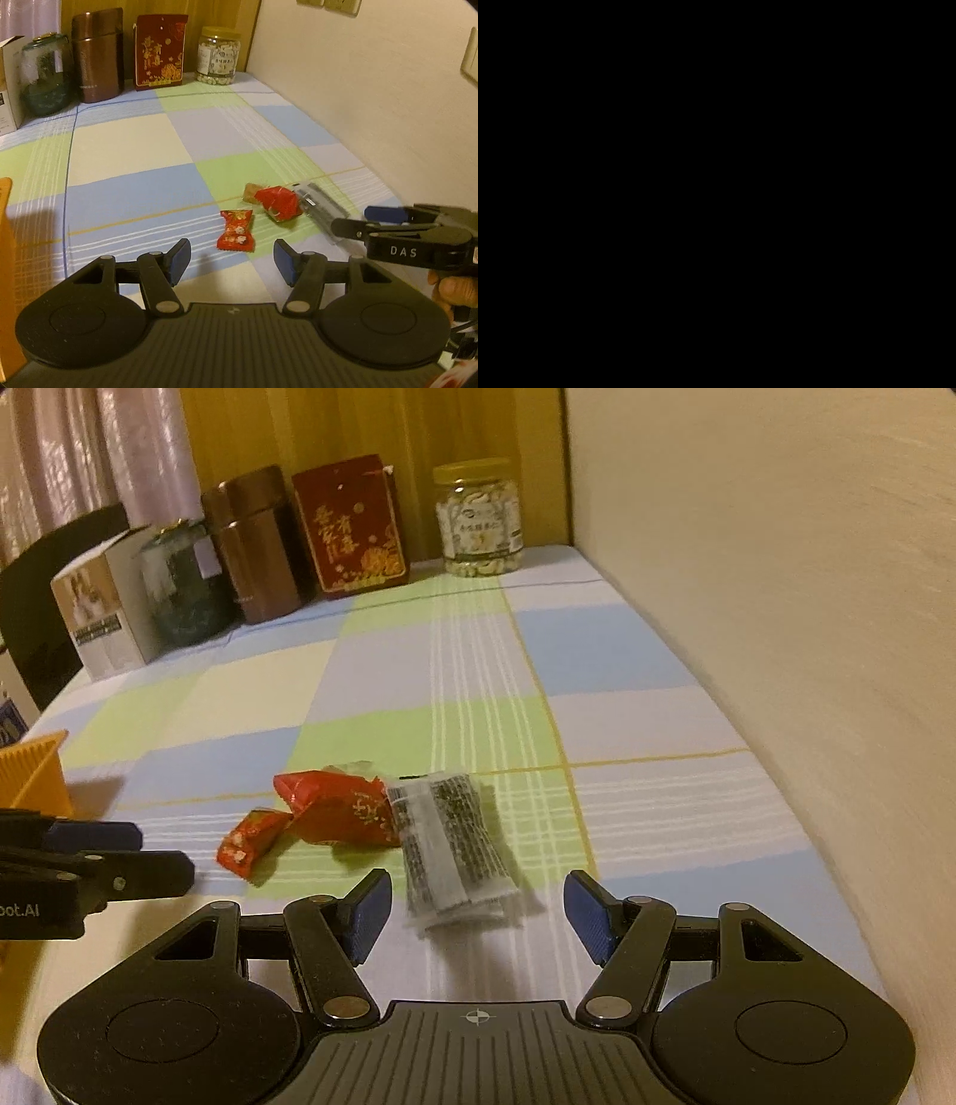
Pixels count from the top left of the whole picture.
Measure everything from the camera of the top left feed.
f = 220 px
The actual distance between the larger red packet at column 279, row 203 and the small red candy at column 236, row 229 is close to 49 millimeters.
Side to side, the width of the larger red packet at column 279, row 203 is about 35 millimeters.
